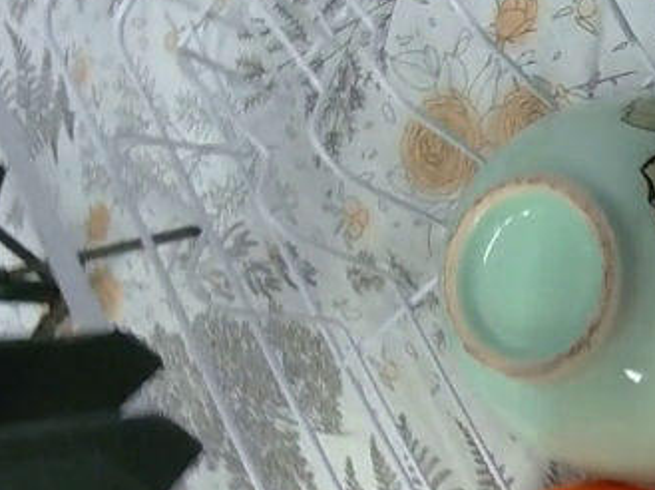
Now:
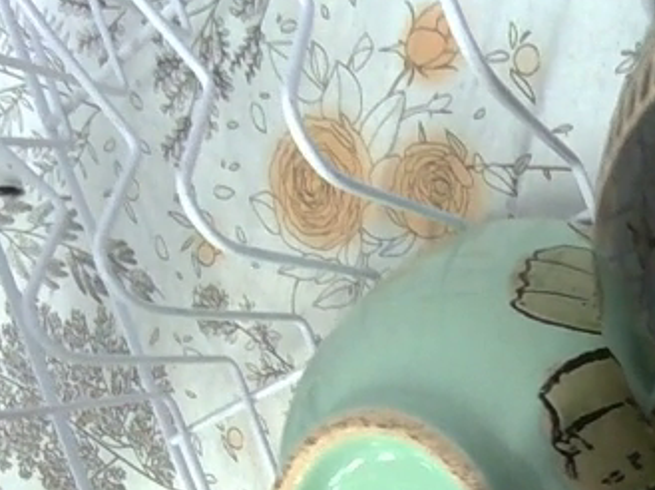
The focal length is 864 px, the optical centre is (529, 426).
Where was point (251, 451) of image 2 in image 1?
[404, 377]
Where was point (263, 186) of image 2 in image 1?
[396, 162]
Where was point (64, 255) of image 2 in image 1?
[239, 270]
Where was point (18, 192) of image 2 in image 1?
[199, 231]
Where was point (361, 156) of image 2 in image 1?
[471, 115]
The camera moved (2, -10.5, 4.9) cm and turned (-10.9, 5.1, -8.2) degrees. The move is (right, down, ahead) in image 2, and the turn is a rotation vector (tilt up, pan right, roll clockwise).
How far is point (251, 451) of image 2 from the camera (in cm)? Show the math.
Same point in image 1: (404, 377)
Lens distortion: small
Without the rotation = (404, 377) rotated by (10.9, -5.1, 8.2) degrees = (340, 182)
Disparity in y = 182 − 451 = -269 px
Pixels from centre = 182 − 426 = -244 px
Depth = (focal length × move down − pixels from centre × move ahead) / disparity = (864 × (-10.5) − (-244) × 4.9) / (-269) = (-9072 − (-1195.6)) / (-269) = -7876.4 / (-269) = 29.3 cm
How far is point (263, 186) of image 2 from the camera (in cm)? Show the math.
Same point in image 1: (396, 162)
Lens distortion: small
Without the rotation = (396, 162) rotated by (10.9, -5.1, 8.2) degrees = (357, -62)
Disparity in y = -62 − 186 = -248 px
Pixels from centre = -62 − 426 = -488 px
Depth = (focal length × move down − pixels from centre × move ahead) / disparity = (864 × (-10.5) − (-488) × 4.9) / (-248) = (-9072 − (-2391.2)) / (-248) = -6680.8 / (-248) = 26.9 cm
